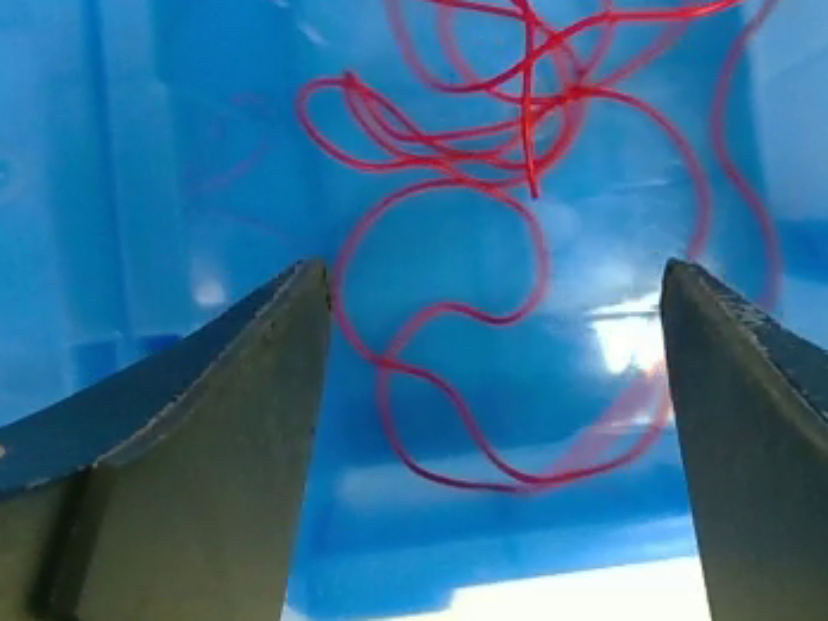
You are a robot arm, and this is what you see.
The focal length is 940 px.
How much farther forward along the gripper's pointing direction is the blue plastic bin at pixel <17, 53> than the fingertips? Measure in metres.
0.11 m
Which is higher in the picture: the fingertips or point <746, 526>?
The fingertips
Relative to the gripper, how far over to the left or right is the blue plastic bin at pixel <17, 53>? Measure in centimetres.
Left 13 cm
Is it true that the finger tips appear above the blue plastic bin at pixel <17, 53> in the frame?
No
